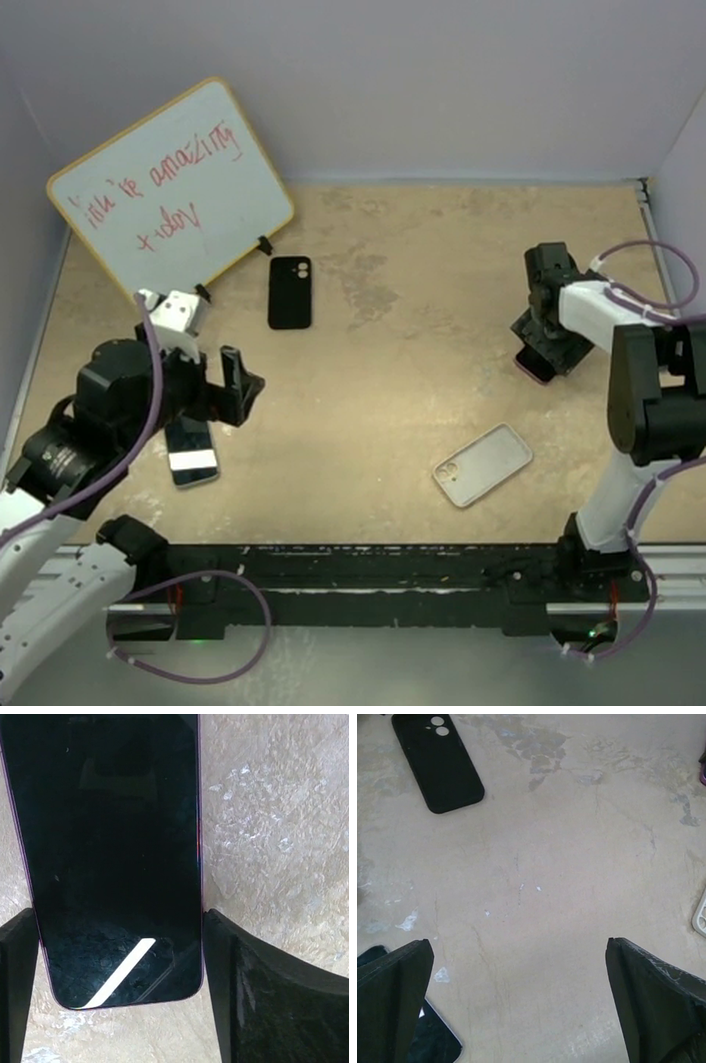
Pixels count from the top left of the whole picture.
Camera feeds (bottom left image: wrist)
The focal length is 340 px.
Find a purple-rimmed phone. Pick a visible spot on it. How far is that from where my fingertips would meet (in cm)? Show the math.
Where the fingertips would meet: pixel (122, 916), depth ~ 15.0 cm
Purple-rimmed phone: pixel (108, 805), depth ~ 12.6 cm
Ahead = object depth - fingertip depth = 12.6 - 15.0 = -2.4 cm
Right of the fingertips ~ -0.5 cm
Down from the fingertips ~ -4.3 cm
Distance = sqrt(ahead**2 + right**2 + down**2) = sqrt((-2.4)**2 + (-0.5)**2 + (-4.3)**2) = 4.9 cm
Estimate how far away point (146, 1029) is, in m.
0.18
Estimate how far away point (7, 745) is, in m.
0.12
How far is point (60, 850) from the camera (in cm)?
13.1
